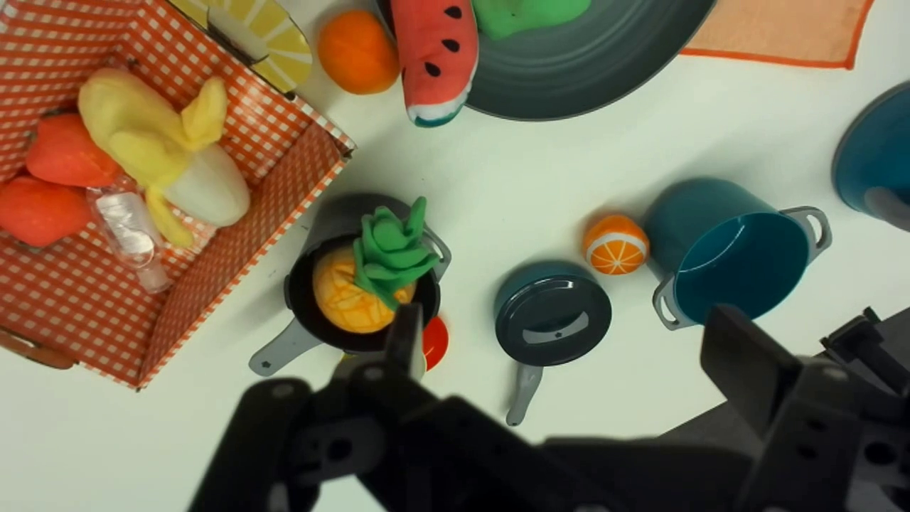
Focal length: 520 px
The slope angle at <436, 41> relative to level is 36°.
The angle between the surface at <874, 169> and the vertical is 8°.
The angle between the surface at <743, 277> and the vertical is 12°.
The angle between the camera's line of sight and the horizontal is 57°.
